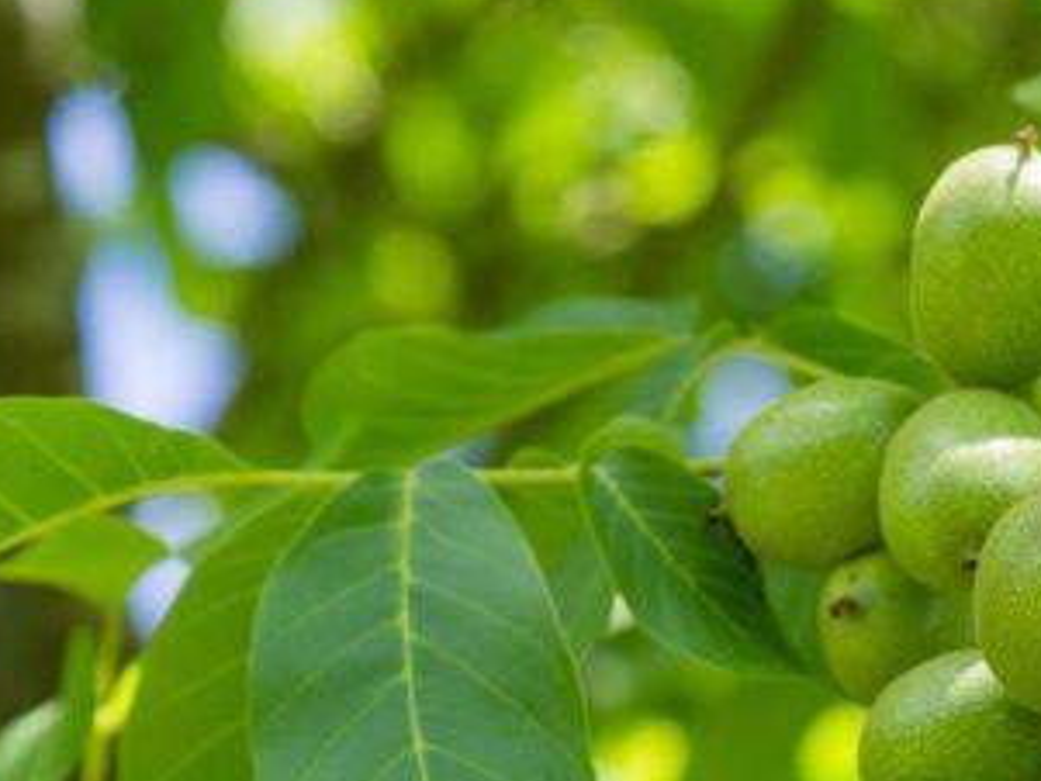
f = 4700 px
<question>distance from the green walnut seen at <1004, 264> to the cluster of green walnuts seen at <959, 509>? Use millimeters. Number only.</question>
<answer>58</answer>
